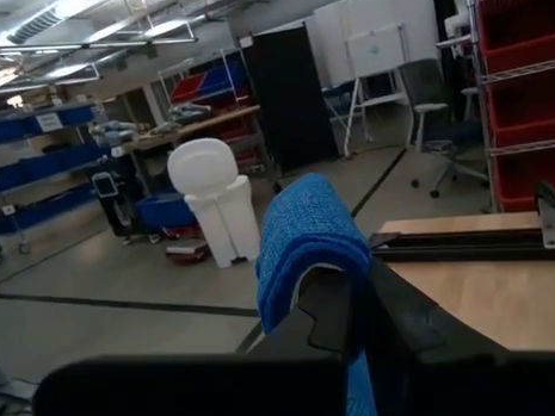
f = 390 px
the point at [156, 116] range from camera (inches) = 227
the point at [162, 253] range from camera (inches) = 136
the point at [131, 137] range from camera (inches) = 141
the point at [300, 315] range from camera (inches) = 3
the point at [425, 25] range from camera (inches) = 158
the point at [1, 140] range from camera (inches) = 179
